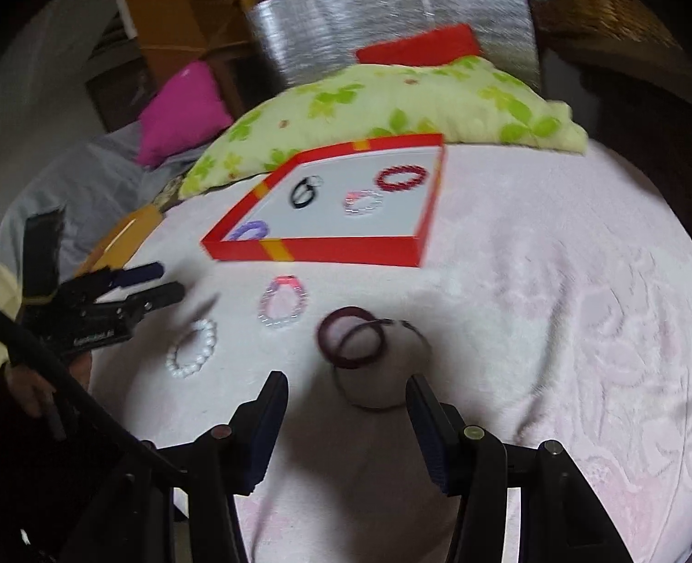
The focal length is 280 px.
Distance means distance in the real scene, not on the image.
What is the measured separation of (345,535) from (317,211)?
0.320 meters

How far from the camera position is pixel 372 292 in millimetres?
220

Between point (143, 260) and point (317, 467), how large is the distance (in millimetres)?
536

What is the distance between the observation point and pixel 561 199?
9.67 inches

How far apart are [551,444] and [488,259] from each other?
0.572ft

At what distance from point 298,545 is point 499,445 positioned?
5.37 inches

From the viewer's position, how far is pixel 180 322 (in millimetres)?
273

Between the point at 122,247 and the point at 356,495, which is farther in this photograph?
the point at 122,247

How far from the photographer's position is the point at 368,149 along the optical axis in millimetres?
427

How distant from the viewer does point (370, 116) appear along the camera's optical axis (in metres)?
0.420

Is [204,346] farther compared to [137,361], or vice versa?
[137,361]

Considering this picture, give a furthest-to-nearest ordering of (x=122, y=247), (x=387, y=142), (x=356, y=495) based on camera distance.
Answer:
(x=122, y=247), (x=387, y=142), (x=356, y=495)

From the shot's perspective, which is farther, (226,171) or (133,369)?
(226,171)

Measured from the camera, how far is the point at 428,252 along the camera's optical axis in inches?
9.26

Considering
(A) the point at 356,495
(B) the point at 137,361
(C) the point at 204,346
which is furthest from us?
(B) the point at 137,361

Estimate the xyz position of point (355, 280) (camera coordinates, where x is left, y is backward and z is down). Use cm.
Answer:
(-0.8, -23.4, -0.1)

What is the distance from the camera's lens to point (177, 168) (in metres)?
0.734

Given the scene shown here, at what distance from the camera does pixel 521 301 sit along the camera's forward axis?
175 mm

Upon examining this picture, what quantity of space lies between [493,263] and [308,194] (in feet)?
0.865

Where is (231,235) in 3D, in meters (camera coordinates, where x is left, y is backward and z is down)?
(0.155, -0.357, -0.065)

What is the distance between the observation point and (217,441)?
6.6 centimetres

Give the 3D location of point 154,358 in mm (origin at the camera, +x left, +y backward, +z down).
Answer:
(211, -249, 80)

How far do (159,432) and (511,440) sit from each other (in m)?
0.270
